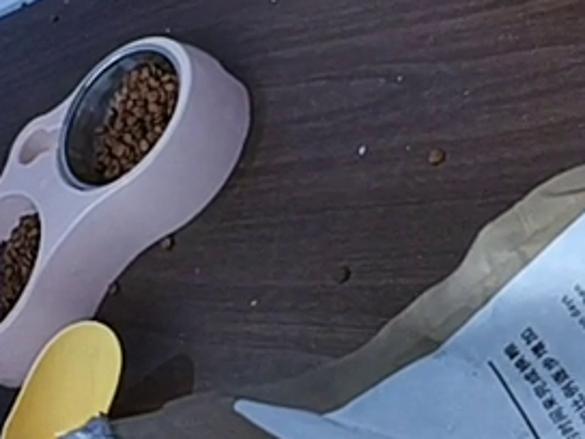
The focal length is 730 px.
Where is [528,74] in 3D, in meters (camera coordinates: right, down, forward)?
(0.137, -0.082, 0.403)

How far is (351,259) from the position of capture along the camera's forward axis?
1.363 ft

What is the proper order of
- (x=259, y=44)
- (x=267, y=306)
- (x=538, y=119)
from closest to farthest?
(x=538, y=119), (x=267, y=306), (x=259, y=44)

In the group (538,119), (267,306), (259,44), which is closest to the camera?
(538,119)

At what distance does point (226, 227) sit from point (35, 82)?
35.1 cm

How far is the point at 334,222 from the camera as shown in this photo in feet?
1.418

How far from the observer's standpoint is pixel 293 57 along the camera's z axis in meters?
0.514

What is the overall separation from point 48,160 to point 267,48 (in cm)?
18.7

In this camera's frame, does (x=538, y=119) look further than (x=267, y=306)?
No

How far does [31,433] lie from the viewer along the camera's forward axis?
440 mm

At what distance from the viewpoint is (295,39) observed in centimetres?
52.1

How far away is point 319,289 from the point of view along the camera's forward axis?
0.417 metres

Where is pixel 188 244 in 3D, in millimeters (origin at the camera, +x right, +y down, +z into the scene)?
(-70, 17, 489)

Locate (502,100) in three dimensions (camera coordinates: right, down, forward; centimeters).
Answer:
(12.1, -6.7, 40.5)

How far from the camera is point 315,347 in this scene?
0.402 meters

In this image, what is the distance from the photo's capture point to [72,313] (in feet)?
1.630

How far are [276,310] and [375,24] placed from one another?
206 millimetres

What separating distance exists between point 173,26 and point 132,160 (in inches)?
6.29

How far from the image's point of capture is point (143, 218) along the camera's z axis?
48.9 centimetres

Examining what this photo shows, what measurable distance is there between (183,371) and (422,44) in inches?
10.03

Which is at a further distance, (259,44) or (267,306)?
(259,44)

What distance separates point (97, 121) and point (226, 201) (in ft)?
0.456
